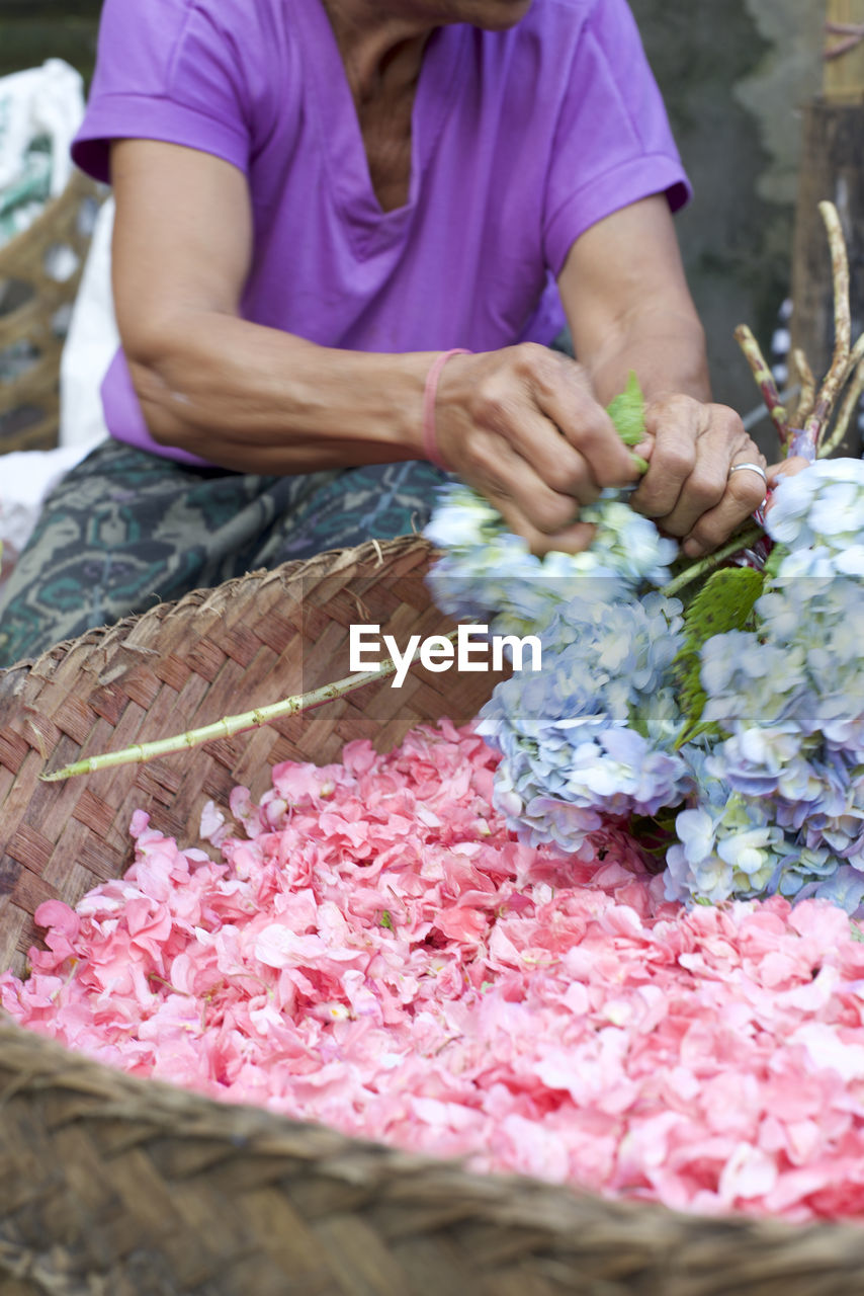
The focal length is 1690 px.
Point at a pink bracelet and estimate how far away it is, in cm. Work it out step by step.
Position in the image: (430, 406)
Edges: (429, 462), (442, 351)
Apparent size = √((442 - 429)² + (462 - 351)²) = 112 px
True size ≈ 6.8 cm
Depth = focal length × true size / apparent size = 1690 × 6.8 / 112 = 102.6 cm
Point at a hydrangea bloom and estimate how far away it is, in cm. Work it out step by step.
Position in the image: (529, 578)
Edges: (433, 568), (674, 555)
Apparent size = √((674 - 433)² + (568 - 555)²) = 241 px
True size ≈ 13.0 cm
Depth = focal length × true size / apparent size = 1690 × 13.0 / 241 = 91.2 cm
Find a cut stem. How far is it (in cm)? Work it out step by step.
Position in the image: (227, 723)
Edges: (45, 782), (456, 634)
Apparent size = √((456 - 45)² + (782 - 634)²) = 437 px
True size ≈ 26.6 cm
Depth = focal length × true size / apparent size = 1690 × 26.6 / 437 = 102.9 cm
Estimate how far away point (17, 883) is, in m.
0.983
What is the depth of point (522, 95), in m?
1.391
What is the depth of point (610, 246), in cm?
135.1
